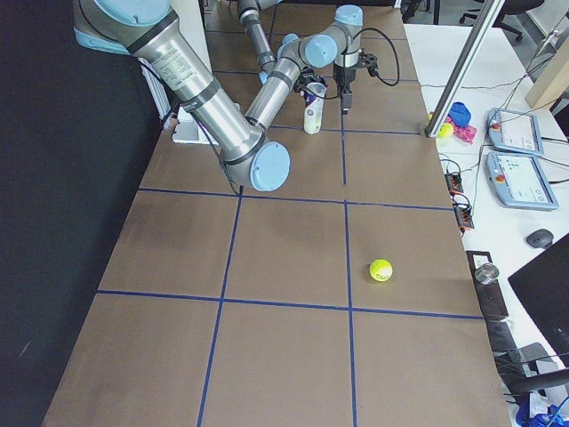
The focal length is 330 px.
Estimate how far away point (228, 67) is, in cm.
174.0
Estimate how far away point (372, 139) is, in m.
1.437
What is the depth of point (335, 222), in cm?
118.4
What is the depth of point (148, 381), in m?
0.893
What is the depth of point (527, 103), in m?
1.732
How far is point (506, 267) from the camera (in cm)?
119.3
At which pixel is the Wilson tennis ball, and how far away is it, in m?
(380, 269), 1.020 m
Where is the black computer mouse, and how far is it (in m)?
(540, 238), 1.232 m
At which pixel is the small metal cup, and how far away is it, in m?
(485, 273), 1.079 m
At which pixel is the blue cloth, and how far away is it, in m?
(459, 112), 1.671 m
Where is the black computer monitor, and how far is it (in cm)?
(542, 285), 88.4 cm
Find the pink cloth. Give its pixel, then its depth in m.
(468, 133), 1.573 m
